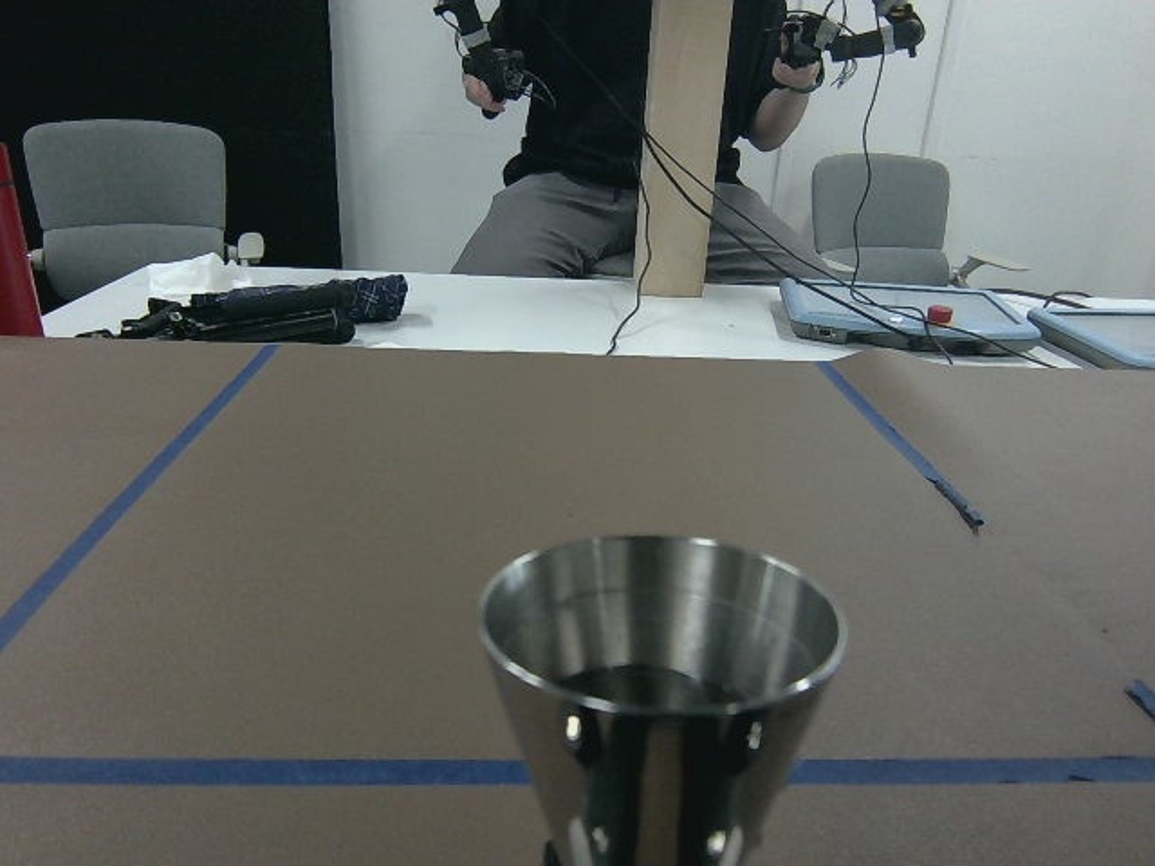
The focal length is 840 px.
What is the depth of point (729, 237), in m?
1.438
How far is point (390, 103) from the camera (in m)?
2.243
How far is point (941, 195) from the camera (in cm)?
233.9
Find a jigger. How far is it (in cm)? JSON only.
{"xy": [663, 666], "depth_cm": 19.9}
